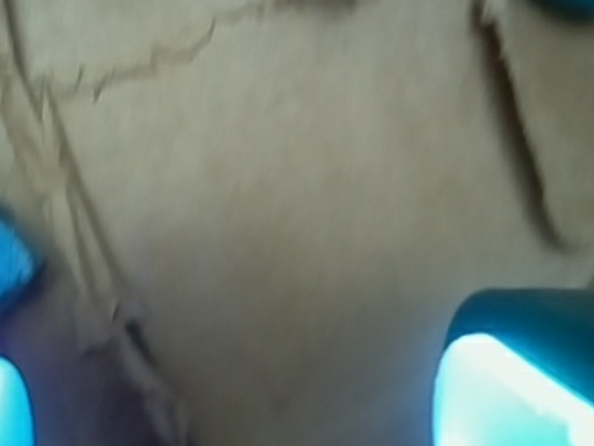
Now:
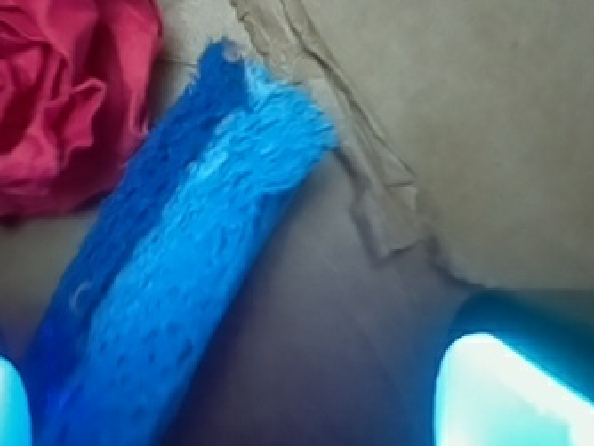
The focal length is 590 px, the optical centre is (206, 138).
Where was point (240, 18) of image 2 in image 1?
[9, 135]
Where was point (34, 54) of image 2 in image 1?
out of view
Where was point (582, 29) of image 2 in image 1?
[294, 182]
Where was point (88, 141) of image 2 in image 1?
out of view
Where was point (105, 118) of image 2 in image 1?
out of view
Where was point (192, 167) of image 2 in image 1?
out of view
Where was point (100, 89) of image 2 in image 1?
out of view
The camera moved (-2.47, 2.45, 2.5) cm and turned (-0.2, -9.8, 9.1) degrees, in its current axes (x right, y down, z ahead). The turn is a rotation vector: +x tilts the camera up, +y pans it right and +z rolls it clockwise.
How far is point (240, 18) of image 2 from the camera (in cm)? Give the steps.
Same point in image 1: (9, 135)
Lens distortion: small
Without the rotation = (9, 135) rotated by (0.2, 9.8, -9.1) degrees = (117, 155)
Disparity in y = 155 - 18 = 137 px
Pixels from centre = 155 - 138 = 17 px
Depth = (focal length * move down - pixels from centre * move ahead) / disparity = (590 * 2.45 - 17 * 2.5) / 137 = (1445.5 - 42.5) / 137 = 1403 / 137 = 10.2 cm
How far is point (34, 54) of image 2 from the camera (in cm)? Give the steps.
Same point in image 1: out of view, so can't triangulate
Depth ~ 7.3 cm
